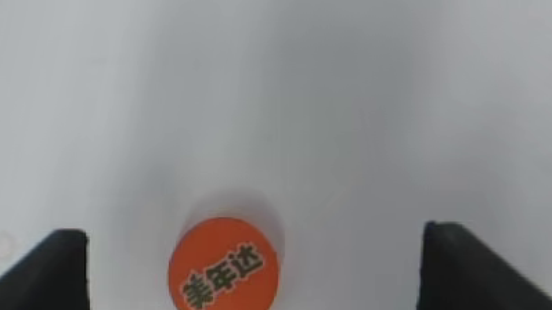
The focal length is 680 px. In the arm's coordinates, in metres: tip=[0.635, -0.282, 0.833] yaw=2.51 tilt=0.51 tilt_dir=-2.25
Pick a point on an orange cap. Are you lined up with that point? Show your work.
Orange cap: at (224, 263)
Spot straight below the gripper: (250, 253)
Gap right in the image ≈ -0.006 m
Gap up in the image ≈ -0.002 m
Image right, in the arm's axes = (cos(yaw), sin(yaw)) = (cos(2.51), sin(2.51)) = (-0.807, 0.590)
Image up, in the arm's axes = (-sin(yaw), cos(yaw)) = (-0.590, -0.807)
Move = gap right × image right + gap up × image up = -0.006 × (-0.807, 0.590) + (-0.002) × (-0.590, -0.807) = (0.006, -0.002) m
Target = tip + move = (0.635, -0.282) + (0.006, -0.002) = (0.641, -0.284) m
Length of the move = √(0.006² + (-0.002)²) = 0.006 m
Lined up (within 0.02 m)? 0.006 < 0.02, so yes
